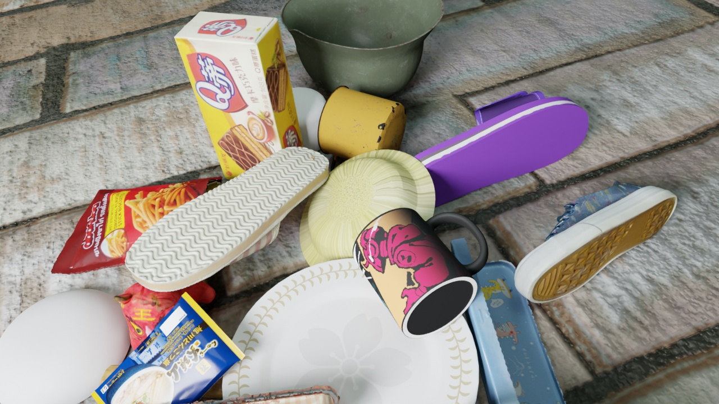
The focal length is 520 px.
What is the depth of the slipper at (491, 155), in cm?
69.4
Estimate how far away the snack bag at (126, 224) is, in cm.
67.8
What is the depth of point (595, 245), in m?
0.55
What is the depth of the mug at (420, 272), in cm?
50.2
